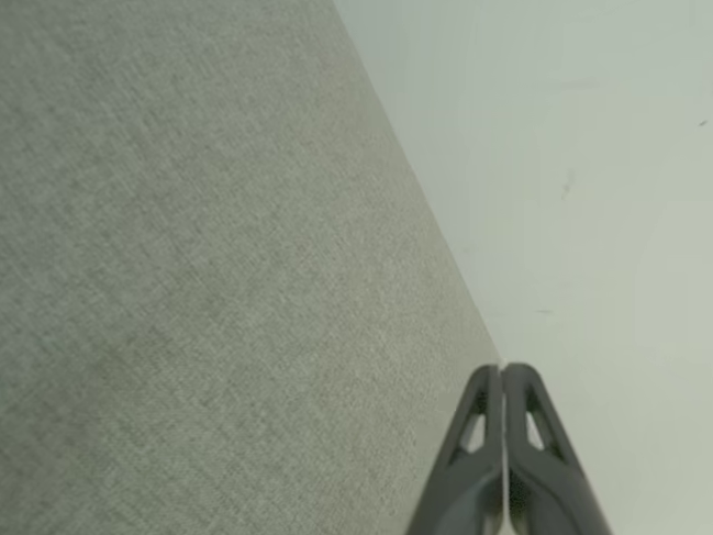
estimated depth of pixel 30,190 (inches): 5.5
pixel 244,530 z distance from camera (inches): 6.2
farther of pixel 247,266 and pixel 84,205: pixel 247,266
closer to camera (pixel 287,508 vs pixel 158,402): pixel 158,402
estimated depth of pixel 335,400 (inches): 8.0
